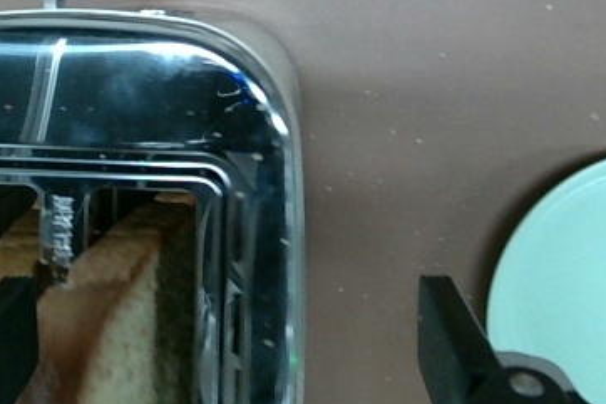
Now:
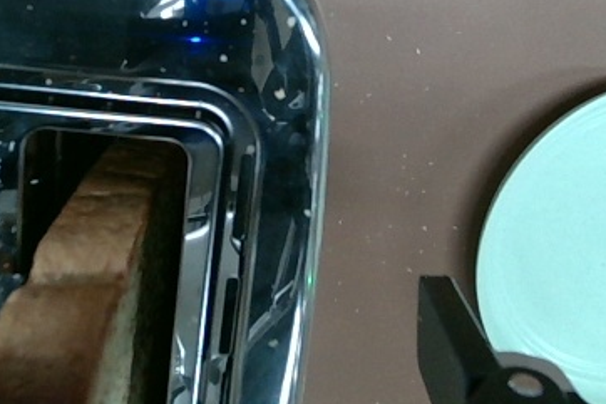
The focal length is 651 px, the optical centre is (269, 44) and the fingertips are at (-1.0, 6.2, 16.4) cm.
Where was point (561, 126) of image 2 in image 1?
[553, 197]
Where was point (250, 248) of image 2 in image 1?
[247, 269]
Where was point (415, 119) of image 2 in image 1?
[423, 200]
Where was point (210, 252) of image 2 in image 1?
[217, 273]
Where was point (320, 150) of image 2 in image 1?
[294, 199]
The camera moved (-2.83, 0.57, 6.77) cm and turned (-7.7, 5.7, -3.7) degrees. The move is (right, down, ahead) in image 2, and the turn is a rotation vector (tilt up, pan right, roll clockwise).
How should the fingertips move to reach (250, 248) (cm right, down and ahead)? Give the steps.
In image 1: (247, 269)
Lens distortion: small
Without the rotation = (247, 269) rotated by (7.7, -5.7, 3.7) degrees = (172, 173)
Disparity in x = 172 - 250 = -78 px
Pixels from centre = 172 - 269 = -97 px
Depth = (focal length × move right - pixels from centre × move ahead) / disparity = (651 × (-2.83) - (-97) × 6.77) / (-78) = (-1842.33 - (-656.69)) / (-78) = -1185.64 / (-78) = 15.2 cm
Right of the camera = (x - centre x) × depth / focal length = (250 - 269) × 15.2 / 651 = -0.4 cm
Down from the camera = (y - centre y) × depth / focal length = (248 - 44) × 15.2 / 651 = 4.8 cm
From the fingertips = (right, down, depth) - fingertips = (-0.4, 4.8, 15.2) - (-1.0, 6.2, 16.4) = (0.6, -1.4, -1.2) cm
Would closing now pinch that exact spot? maybe
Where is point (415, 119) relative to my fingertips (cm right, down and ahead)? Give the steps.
In image 1: (423, 200)
Lens distortion: small
Without the rotation = (423, 200) rotated by (7.7, -5.7, 3.7) degrees = (346, 115)
Disparity in x = 346 - 415 = -69 px
Pixels from centre = 346 - 269 = 77 px
Depth = (focal length × move right - pixels from centre × move ahead) / disparity = (651 × (-2.83) - 77 × 6.77) / (-69) = (-1842.33 - 521.29) / (-69) = -2363.62 / (-69) = 34.3 cm
Right of the camera = (x - centre x) × depth / focal length = (415 - 269) × 34.3 / 651 = 7.7 cm
Down from the camera = (y - centre y) × depth / focal length = (119 - 44) × 34.3 / 651 = 4.0 cm
From the fingertips = (right, down, depth) - fingertips = (7.7, 4.0, 34.3) - (-1.0, 6.2, 16.4) = (8.7, -2.2, 17.9) cm
Would closing now pinch that exact spot? no
